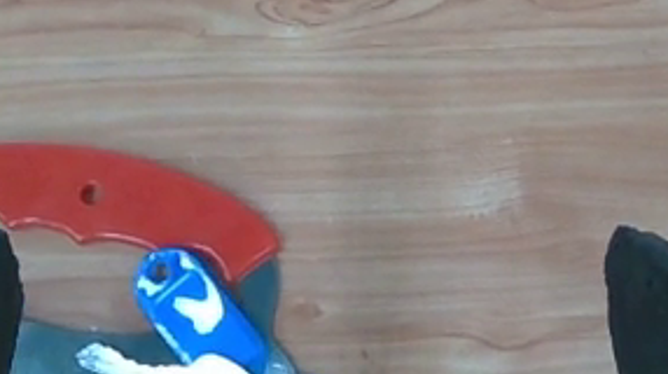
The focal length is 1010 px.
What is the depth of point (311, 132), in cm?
31.4
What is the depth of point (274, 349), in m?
0.293
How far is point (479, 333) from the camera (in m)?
0.296
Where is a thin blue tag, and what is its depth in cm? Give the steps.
Pixel: (190, 309)
Edge pixels: (148, 255), (228, 358)
Apparent size = sqrt((228 - 148)^2 + (358 - 255)^2) = 130 px
Real size ≈ 3.9 cm
Depth = focal length * real size / apparent size = 1010 * 3.9 / 130 = 30.3 cm
